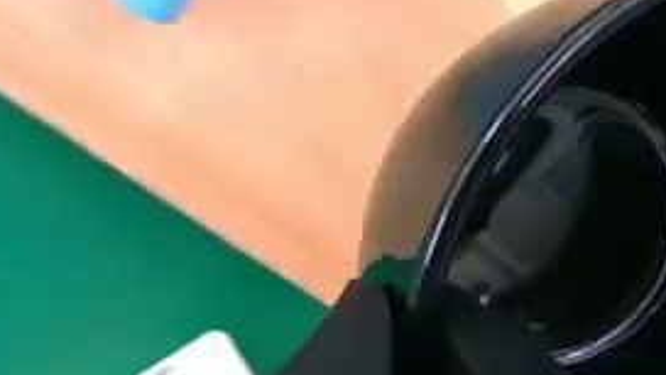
the spot at (x=437, y=265)-to-spot at (x=561, y=138) depth gap: 75 millimetres
depth at the spot at (x=314, y=305): 306 millimetres
which nearer the spot at (x=233, y=25) vs the spot at (x=593, y=263): the spot at (x=593, y=263)
the spot at (x=561, y=138) → the spot at (x=437, y=265) length: 85 millimetres
the spot at (x=314, y=305)–the spot at (x=91, y=11) distance: 140 millimetres
the spot at (x=348, y=69) distance to camera: 253 millimetres
depth reading for the spot at (x=91, y=11): 224 millimetres
